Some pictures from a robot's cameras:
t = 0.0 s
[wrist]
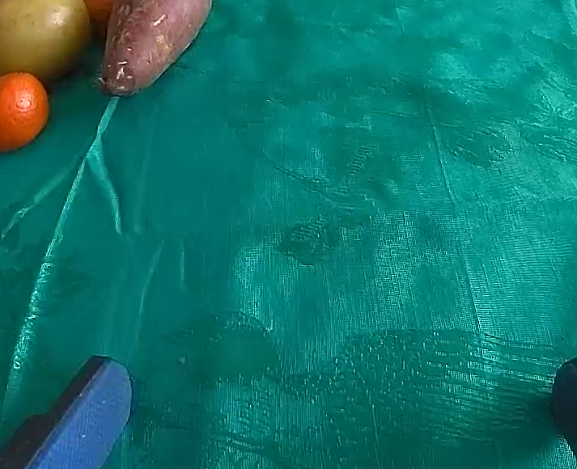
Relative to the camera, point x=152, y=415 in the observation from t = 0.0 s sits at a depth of 11.1 centimeters.
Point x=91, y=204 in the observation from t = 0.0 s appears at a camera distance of 15.3 centimeters.
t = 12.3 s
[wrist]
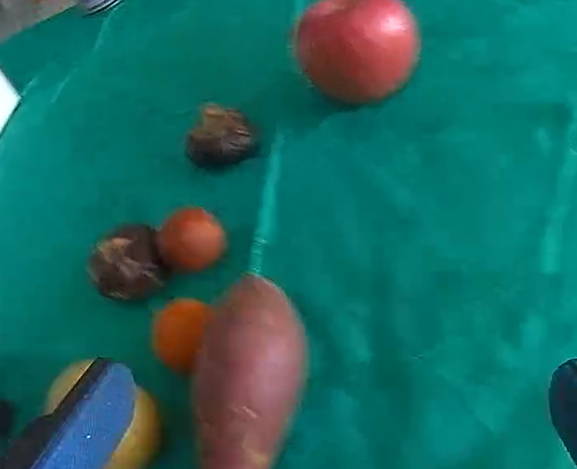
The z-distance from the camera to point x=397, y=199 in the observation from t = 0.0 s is 14.4 centimeters.
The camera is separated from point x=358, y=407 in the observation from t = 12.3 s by 17.9 centimeters.
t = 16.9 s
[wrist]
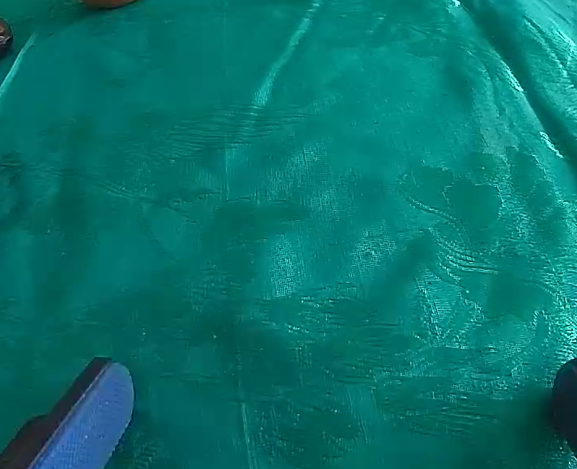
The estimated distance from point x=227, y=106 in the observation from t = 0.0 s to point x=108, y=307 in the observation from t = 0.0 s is 8.6 centimeters.
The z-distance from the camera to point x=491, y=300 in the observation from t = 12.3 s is 18.5 centimeters.
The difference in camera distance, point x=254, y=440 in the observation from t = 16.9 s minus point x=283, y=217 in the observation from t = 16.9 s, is -4.0 centimeters.
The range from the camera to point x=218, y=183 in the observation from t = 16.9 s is 15.7 centimeters.
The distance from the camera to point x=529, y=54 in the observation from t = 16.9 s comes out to 19.2 centimeters.
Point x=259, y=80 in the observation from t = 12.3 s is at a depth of 32.3 centimeters.
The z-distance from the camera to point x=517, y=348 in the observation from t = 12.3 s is 17.0 centimeters.
